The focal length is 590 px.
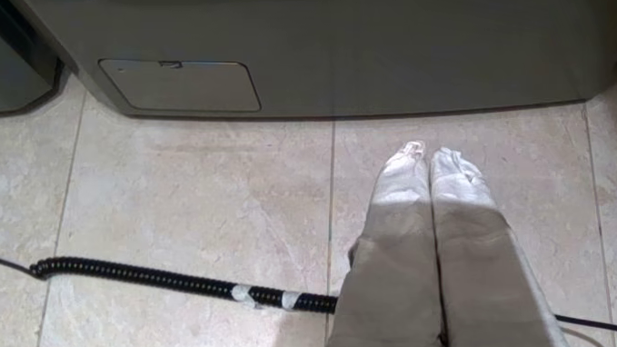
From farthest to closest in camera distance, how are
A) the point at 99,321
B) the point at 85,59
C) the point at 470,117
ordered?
the point at 470,117 → the point at 99,321 → the point at 85,59

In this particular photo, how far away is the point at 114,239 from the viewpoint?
74.4cm

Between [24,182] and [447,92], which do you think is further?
[24,182]

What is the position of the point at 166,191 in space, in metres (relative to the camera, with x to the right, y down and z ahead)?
(-0.173, 0.022, 0.761)

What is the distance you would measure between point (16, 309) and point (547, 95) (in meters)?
0.681

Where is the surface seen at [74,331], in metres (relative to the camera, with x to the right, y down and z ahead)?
(-0.267, 0.182, 0.708)

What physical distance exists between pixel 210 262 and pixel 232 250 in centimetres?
2.9

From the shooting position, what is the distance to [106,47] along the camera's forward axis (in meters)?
0.637

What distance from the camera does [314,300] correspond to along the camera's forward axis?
0.677m

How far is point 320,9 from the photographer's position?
0.559m

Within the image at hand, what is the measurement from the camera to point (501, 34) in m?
0.594

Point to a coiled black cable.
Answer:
[172, 280]

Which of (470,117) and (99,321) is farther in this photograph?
(470,117)

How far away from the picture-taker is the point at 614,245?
67.8 cm

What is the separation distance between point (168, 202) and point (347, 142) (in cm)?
23.4

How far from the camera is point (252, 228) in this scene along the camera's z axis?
73.4 centimetres

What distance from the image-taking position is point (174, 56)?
0.642 meters

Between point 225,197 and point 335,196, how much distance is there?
136 millimetres
